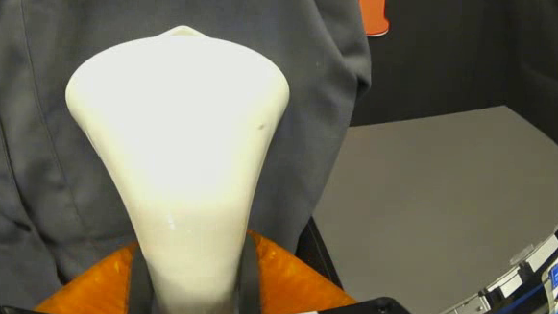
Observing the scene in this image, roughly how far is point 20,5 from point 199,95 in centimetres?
11.5

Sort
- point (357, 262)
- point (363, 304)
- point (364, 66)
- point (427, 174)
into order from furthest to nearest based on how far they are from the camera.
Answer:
point (427, 174) → point (357, 262) → point (364, 66) → point (363, 304)

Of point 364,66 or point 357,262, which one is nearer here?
point 364,66

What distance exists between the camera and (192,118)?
11.6cm

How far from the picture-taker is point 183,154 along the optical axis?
114 millimetres

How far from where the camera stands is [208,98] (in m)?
0.119

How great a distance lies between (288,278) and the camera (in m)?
0.107

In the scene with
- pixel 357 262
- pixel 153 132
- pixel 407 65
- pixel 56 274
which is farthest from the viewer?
pixel 407 65

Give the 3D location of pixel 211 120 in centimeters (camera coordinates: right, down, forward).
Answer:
(-2.6, -1.6, 11.9)

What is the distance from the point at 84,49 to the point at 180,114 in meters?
0.077

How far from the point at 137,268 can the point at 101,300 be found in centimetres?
2.5

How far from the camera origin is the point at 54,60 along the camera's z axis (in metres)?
0.126

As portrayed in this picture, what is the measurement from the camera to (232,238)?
12.4cm

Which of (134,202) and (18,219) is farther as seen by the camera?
(18,219)

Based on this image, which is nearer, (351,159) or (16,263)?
(16,263)

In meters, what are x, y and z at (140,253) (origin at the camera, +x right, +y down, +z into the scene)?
(-0.054, 0.048, 0.118)

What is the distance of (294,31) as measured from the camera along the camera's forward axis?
6.02 inches

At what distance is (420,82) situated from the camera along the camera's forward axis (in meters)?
1.125

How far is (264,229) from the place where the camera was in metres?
0.220

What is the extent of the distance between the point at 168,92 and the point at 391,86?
1.131 meters

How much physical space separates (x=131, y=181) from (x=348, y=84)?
0.121 meters

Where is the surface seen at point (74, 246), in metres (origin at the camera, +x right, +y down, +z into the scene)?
(-0.150, 0.087, 0.198)

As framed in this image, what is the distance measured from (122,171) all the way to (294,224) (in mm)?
133
